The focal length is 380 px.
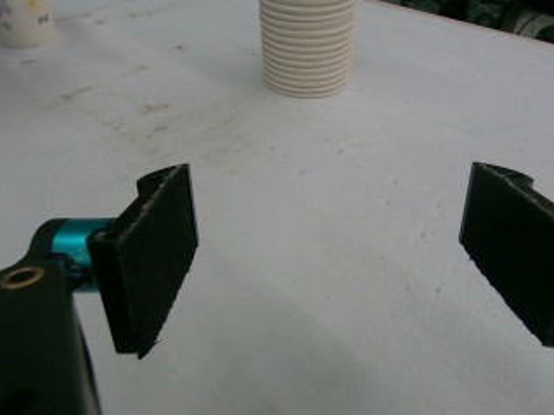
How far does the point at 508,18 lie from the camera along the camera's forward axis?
1.479 m

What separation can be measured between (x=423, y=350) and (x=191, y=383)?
9.2 cm

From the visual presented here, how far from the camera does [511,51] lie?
0.348 metres

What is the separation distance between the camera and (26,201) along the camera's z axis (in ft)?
0.724

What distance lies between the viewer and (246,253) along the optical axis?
0.612 ft

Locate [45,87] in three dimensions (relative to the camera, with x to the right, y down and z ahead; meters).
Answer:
(-0.189, -0.099, 0.318)

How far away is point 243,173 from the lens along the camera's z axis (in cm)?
23.1

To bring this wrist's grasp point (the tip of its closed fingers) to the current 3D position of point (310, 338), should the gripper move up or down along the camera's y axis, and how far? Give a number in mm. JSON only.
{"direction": "down", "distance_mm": 47}

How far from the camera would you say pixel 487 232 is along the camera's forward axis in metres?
0.094

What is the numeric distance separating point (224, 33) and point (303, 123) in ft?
0.627

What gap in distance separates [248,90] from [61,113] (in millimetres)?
140

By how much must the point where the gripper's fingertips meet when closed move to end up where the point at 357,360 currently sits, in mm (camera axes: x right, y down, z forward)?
(16, 54, 35)

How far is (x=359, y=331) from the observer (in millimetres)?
155

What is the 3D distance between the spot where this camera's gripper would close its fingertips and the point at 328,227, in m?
0.086

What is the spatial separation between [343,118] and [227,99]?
0.092 meters

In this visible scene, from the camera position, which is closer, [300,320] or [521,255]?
[521,255]

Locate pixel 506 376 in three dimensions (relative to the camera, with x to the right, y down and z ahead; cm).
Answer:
(8.8, 6.5, 13.9)

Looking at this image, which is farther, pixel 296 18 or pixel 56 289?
pixel 296 18

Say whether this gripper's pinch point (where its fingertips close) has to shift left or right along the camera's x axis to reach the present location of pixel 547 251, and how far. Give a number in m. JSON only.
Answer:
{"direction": "right", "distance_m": 0.040}

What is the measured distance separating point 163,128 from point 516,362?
0.244m

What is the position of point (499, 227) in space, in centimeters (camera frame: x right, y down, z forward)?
(5.5, 0.5, 8.9)

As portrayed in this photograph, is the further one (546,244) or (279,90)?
(279,90)

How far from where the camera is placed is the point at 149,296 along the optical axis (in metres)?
0.082

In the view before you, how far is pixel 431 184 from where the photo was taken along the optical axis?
0.217 m

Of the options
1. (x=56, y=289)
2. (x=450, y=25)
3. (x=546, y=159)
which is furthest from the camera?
(x=450, y=25)

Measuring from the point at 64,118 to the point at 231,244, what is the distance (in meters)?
0.181

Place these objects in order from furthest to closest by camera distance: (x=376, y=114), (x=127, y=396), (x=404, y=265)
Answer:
(x=376, y=114)
(x=404, y=265)
(x=127, y=396)
